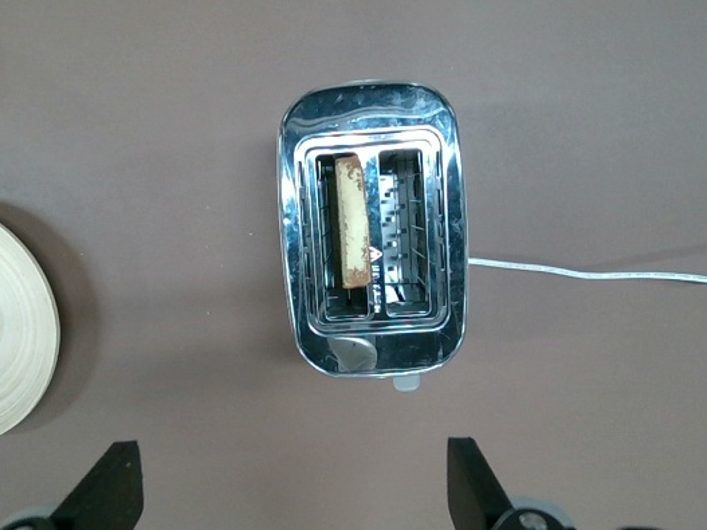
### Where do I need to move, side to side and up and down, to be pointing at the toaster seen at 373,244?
I'd say 0.050m right and 0.040m up.

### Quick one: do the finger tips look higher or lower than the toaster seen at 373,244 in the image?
In the image, the finger tips appear lower than the toaster seen at 373,244.

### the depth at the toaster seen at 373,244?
0.435m or so.

